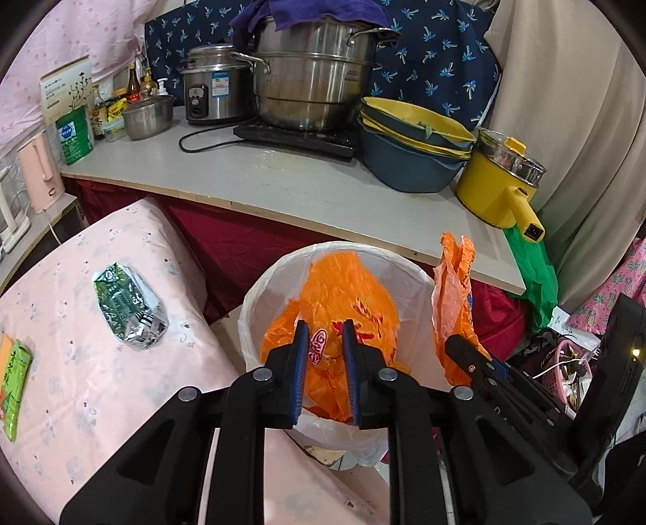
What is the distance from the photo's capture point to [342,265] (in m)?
0.163

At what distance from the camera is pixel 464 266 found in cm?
19.4

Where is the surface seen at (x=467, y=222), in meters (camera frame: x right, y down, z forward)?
(0.268, -0.074, 0.404)

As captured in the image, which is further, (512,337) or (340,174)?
(512,337)

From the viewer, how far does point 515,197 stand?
0.317m

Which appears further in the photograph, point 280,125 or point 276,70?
point 280,125

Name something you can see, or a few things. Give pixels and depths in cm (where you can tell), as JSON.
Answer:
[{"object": "green-orange packet", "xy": [14, 380]}, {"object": "yellow electric pot", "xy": [501, 186], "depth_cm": 35.5}, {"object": "orange plastic wrapper", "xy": [347, 291], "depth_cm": 14.7}, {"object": "white-lined trash bin", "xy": [258, 299], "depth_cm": 26.3}, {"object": "grey counter", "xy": [282, 181], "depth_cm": 40.1}, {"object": "rice cooker", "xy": [210, 87], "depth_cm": 50.0}]

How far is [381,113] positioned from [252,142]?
0.308 m

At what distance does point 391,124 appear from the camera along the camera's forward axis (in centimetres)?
35.0

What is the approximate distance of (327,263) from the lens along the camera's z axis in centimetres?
16.2

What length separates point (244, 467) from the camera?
0.133 feet

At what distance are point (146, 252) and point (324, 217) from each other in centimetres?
26.4

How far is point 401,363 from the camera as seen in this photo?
0.349 meters

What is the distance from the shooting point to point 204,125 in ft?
1.955

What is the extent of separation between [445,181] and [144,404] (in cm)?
56.9

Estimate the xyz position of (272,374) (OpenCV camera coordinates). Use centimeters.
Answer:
(-1.7, 3.8, 7.7)

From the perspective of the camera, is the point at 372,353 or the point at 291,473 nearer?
the point at 372,353

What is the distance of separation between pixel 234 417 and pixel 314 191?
370 millimetres
